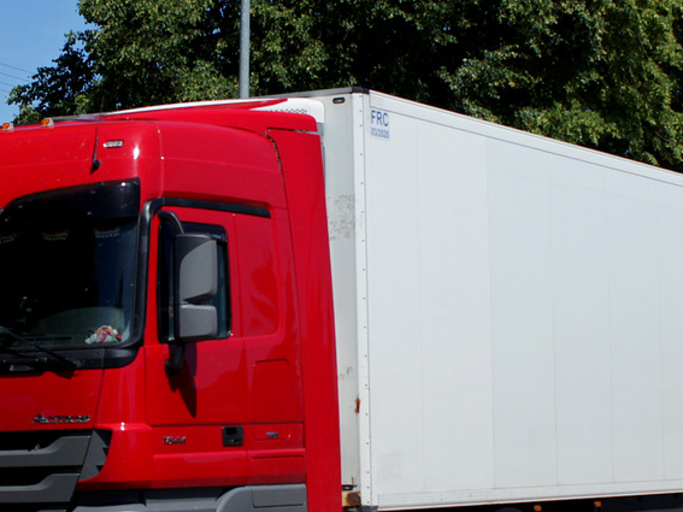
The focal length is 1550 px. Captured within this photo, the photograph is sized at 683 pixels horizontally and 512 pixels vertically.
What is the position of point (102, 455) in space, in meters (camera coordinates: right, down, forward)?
(-1.28, 1.08, 8.30)

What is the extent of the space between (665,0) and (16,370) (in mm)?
22436

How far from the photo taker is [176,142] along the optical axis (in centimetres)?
905

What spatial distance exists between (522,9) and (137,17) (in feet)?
18.5

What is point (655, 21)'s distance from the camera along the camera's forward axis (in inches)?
1096

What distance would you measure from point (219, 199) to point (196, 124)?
50 cm

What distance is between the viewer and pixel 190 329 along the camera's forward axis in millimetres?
8592

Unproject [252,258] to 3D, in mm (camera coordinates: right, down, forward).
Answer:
(-540, 15, 9384)

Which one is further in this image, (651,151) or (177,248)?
(651,151)

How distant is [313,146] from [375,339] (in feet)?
4.35

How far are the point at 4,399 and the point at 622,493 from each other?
20.5ft

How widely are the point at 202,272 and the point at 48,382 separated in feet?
3.44

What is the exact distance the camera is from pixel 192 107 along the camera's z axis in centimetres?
1065

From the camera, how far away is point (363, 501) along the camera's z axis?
9.99 meters

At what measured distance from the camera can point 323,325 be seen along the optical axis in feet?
32.5

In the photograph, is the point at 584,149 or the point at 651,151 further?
the point at 651,151

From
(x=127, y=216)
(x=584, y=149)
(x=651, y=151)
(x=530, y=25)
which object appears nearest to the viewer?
(x=127, y=216)

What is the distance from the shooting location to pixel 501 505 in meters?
11.7

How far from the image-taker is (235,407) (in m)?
9.13

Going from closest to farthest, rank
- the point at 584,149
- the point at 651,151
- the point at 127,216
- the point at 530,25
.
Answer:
1. the point at 127,216
2. the point at 584,149
3. the point at 530,25
4. the point at 651,151

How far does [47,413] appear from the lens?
838cm

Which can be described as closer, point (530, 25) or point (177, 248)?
point (177, 248)

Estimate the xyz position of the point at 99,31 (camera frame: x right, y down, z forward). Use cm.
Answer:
(-359, -332, 2293)
